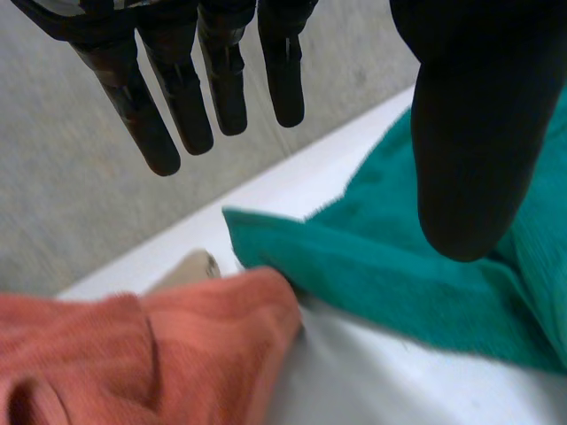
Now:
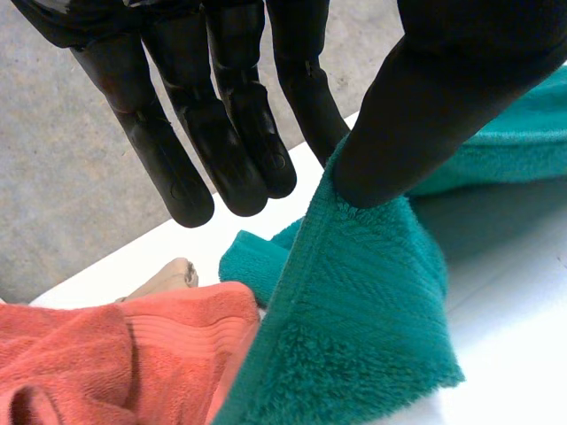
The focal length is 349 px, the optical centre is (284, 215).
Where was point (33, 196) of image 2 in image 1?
[41, 194]
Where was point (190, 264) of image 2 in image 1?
[210, 256]
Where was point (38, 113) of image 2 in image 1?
[48, 107]
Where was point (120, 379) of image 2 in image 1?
[140, 375]
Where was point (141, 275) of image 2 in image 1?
[155, 274]
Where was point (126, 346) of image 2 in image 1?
[145, 339]
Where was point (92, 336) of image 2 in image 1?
[106, 326]
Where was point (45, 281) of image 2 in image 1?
[53, 285]
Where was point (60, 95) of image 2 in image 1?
[71, 88]
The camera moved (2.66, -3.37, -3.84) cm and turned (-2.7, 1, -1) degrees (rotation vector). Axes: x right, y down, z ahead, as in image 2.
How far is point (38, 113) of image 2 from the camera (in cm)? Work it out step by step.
Same point in image 1: (48, 107)
Lens distortion: small
With the camera's turn undone = (48, 107) rotated by (2.7, -1, 1) degrees = (37, 83)
Shift in y = 83 - 113 = -30 px
Pixels from centre = 83 - 215 = -132 px
Depth = (focal length * move down - pixels from centre * move ahead) / shift = (349 * (-3.37) - (-132) * (-3.84)) / (-30) = (-1176.13 - 506.88) / (-30) = -1683.01 / (-30) = 56.1 cm
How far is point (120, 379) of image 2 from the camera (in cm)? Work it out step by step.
Same point in image 1: (140, 375)
Lens distortion: small
With the camera's turn undone = (140, 375) rotated by (2.7, -1, 1) degrees = (133, 354)
Shift in y = 354 - 379 = -25 px
Pixels from centre = 354 - 215 = 139 px
Depth = (focal length * move down - pixels from centre * move ahead) / shift = (349 * (-3.37) - 139 * (-3.84)) / (-25) = (-1176.13 - (-533.76)) / (-25) = -642.37 / (-25) = 25.7 cm
